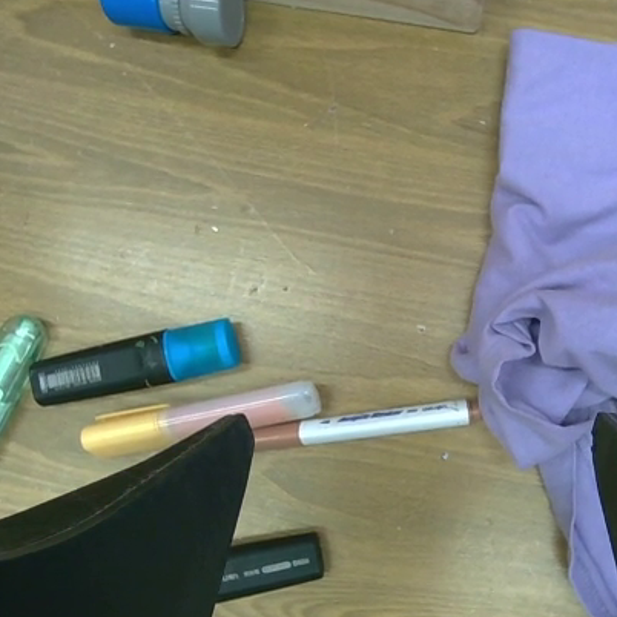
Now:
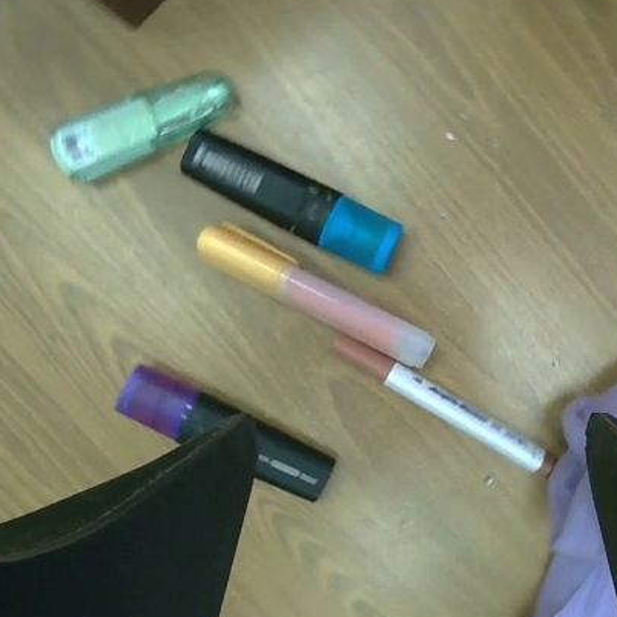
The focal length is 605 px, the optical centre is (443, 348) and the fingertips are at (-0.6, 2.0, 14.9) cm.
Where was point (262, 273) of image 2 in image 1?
[145, 432]
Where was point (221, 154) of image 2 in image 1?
[57, 370]
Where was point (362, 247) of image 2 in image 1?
[207, 356]
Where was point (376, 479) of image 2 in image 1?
[360, 523]
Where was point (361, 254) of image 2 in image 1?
[209, 362]
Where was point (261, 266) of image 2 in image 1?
[140, 427]
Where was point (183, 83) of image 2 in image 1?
out of view
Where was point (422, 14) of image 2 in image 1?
[131, 161]
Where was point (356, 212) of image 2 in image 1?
[183, 335]
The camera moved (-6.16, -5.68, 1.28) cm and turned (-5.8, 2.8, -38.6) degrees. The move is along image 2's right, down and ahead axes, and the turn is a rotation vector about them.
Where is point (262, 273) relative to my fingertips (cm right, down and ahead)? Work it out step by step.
Match in image 1: (145, 432)
Lens distortion: small
Corrected for the turn = (145, 432) rotated by (5.8, -2.8, 38.6) degrees = (140, 156)
Shift in x = 140 - 262 = -122 px
Pixels from centre = 140 - 443 = -303 px
Depth = (focal length * move right - pixels from centre * move ahead) / shift = (605 * (-6.16) - (-303) * 1.28) / (-122) = (-3726.8 - (-387.84)) / (-122) = -3338.96 / (-122) = 27.4 cm
Right of the camera = (x - centre x) * depth / focal length = (262 - 443) * 27.4 / 605 = -8.2 cm
Down from the camera = (y - centre y) * depth / focal length = (273 - 348) * 27.4 / 605 = -3.4 cm
Offset = (right, down, depth) - fingertips = (-8.2, -3.4, 27.4) - (-0.6, 2.0, 14.9) = (-7.6, -5.4, 12.5) cm
Is that point where the fingertips would close? no
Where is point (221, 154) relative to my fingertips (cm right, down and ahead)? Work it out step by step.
Match in image 1: (57, 370)
Lens distortion: small
Corrected for the turn = (57, 370) rotated by (5.8, -2.8, 38.6) degrees = (102, 43)
Shift in x = 102 - 221 = -119 px
Pixels from centre = 102 - 443 = -341 px
Depth = (focal length * move right - pixels from centre * move ahead) / shift = (605 * (-6.16) - (-341) * 1.28) / (-119) = (-3726.8 - (-436.48)) / (-119) = -3290.32 / (-119) = 27.6 cm
Right of the camera = (x - centre x) * depth / focal length = (221 - 443) * 27.6 / 605 = -10.1 cm
Down from the camera = (y - centre y) * depth / focal length = (154 - 348) * 27.6 / 605 = -8.9 cm
Offset = (right, down, depth) - fingertips = (-10.1, -8.9, 27.6) - (-0.6, 2.0, 14.9) = (-9.5, -10.9, 12.7) cm
Is that point where the fingertips would close? no
